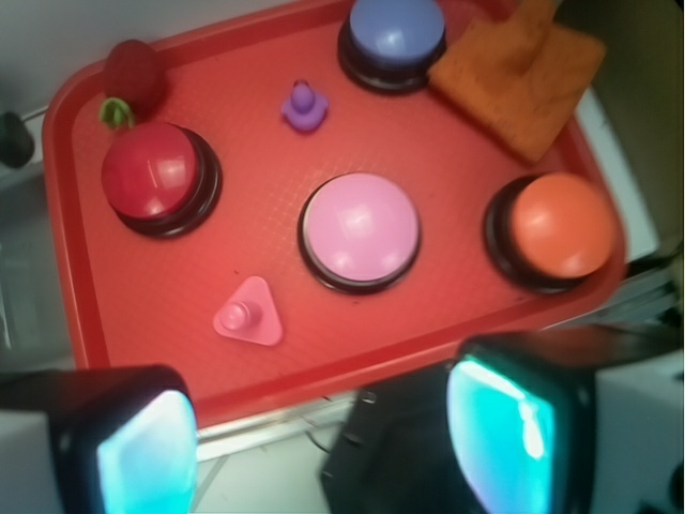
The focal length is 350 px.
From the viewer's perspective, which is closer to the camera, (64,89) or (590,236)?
(590,236)

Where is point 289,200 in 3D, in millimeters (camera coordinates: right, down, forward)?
(-27, -47, 271)

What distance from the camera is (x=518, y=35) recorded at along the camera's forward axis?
256 millimetres

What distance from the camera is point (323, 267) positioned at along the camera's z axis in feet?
0.763

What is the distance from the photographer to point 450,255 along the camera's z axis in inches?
10.35

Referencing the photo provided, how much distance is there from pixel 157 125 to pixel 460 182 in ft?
0.755

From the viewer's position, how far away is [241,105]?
0.940 ft

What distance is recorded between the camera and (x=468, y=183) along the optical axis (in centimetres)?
27.2

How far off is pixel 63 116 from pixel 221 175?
0.151 metres

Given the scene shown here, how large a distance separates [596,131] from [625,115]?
0.025 m

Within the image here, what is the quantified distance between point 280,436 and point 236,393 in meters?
0.044

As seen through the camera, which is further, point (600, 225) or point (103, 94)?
point (103, 94)

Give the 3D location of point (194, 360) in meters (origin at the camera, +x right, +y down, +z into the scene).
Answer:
(-0.096, 0.072, 0.255)

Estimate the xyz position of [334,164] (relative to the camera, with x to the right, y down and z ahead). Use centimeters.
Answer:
(0.7, -7.6, 27.6)

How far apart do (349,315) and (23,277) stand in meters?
0.270

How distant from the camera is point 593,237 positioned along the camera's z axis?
222 millimetres

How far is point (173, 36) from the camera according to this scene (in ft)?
0.940

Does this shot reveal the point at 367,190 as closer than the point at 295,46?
Yes

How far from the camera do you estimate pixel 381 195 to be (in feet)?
0.768

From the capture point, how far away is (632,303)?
10.10 inches

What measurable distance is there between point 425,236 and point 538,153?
0.106 meters
